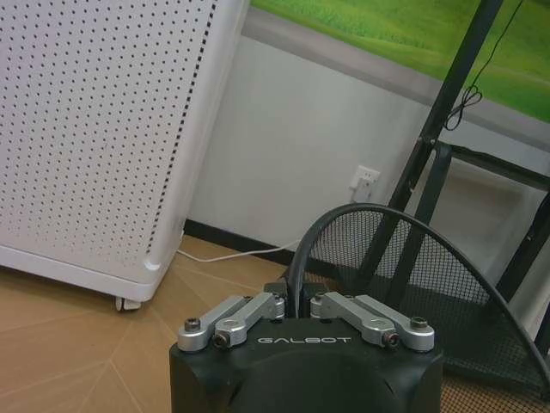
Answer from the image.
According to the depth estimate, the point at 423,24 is 103 cm from the camera.
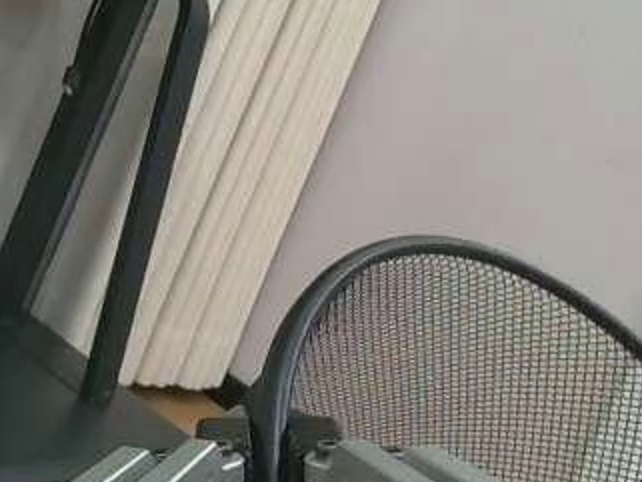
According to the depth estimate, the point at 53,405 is 83 cm from the camera.
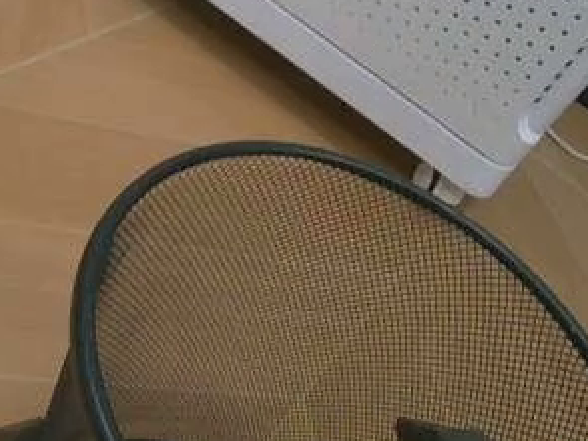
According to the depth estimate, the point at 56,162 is 65 cm from the camera.
